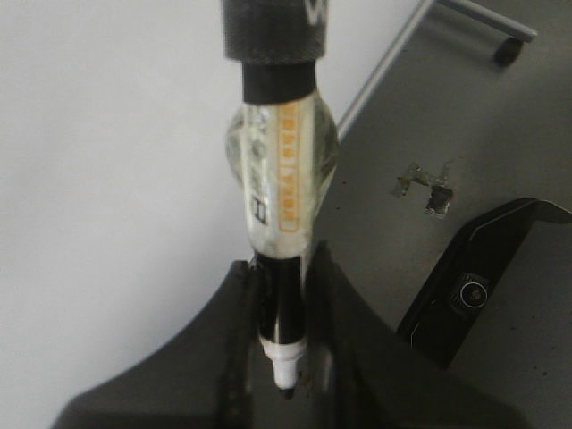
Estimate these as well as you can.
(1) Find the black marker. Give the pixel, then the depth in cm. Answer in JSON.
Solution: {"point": [281, 179], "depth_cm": 10.4}
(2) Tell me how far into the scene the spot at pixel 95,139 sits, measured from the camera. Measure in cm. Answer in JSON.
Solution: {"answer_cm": 28.3}
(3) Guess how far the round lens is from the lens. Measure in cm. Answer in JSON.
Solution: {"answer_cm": 84.5}
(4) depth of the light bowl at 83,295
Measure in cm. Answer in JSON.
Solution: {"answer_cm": null}
